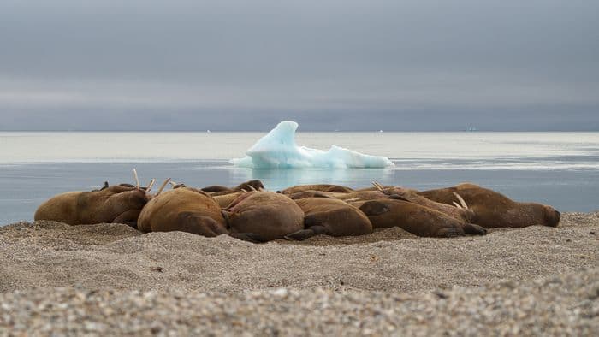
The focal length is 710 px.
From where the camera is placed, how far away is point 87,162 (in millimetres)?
36938

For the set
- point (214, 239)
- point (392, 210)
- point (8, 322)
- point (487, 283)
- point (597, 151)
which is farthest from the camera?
point (597, 151)

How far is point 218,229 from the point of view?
9461 millimetres

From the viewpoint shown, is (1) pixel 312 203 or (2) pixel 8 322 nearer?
(2) pixel 8 322

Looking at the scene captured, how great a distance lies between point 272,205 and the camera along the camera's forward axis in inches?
386

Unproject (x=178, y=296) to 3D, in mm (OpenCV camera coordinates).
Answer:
(-676, 714, 3980)

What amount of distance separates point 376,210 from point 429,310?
6450 mm

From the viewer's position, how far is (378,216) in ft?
33.6

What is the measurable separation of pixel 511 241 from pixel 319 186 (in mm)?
5747

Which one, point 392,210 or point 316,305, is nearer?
point 316,305

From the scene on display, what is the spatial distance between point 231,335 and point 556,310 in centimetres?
173

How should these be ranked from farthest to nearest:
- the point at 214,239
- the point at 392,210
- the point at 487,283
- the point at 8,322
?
the point at 392,210 → the point at 214,239 → the point at 487,283 → the point at 8,322

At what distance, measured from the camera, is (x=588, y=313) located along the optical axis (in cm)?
374

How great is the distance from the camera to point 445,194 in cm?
1150

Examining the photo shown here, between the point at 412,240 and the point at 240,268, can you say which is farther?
the point at 412,240

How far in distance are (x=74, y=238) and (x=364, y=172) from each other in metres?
20.2

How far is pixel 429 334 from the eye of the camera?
11.5 ft

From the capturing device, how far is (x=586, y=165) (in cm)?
3403

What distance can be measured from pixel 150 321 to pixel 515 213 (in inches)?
331

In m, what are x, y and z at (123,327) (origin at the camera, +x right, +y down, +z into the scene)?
(-0.85, 0.77, 3.46)

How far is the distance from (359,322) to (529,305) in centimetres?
94

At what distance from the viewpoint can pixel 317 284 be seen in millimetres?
6359

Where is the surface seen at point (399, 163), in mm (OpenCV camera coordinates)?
(5071, -239, 36281)
